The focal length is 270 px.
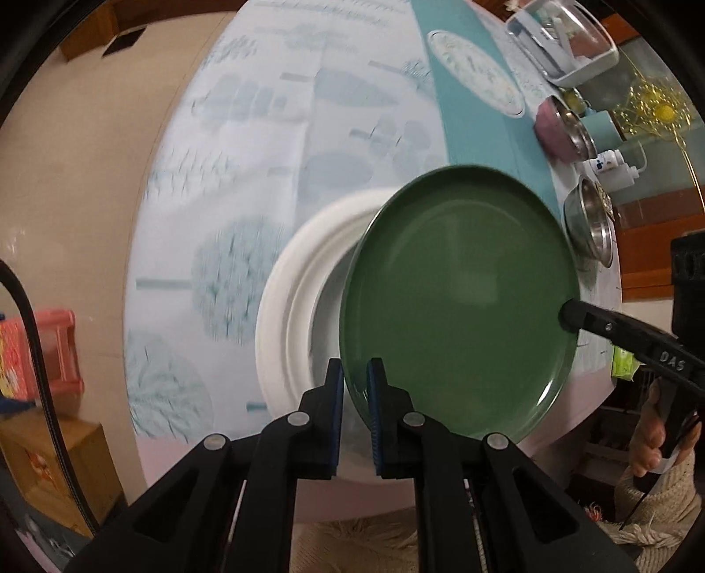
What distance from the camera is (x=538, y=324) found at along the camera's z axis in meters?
0.154

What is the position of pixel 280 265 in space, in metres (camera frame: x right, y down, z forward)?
(-0.046, -0.022, 0.170)

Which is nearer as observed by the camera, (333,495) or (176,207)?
(176,207)

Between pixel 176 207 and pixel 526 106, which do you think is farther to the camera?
pixel 526 106

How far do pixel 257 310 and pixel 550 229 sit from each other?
0.684 ft

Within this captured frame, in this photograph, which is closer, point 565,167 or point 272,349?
point 272,349

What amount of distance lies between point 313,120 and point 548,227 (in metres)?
0.199

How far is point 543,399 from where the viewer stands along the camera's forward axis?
0.483 feet

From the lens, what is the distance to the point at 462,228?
13.9 cm

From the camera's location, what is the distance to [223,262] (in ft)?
0.538

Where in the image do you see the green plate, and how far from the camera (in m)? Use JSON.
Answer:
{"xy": [458, 304], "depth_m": 0.141}

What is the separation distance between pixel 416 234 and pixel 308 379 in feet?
0.349

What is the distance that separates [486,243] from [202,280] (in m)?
0.179

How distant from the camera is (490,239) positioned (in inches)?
5.67

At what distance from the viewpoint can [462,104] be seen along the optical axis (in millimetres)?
251

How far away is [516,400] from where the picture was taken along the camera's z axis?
147mm

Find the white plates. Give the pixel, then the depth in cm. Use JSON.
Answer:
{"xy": [300, 309], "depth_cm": 16.1}

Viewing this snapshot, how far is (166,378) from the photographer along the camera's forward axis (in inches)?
5.76

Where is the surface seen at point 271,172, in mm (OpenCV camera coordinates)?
(-58, -93, 177)
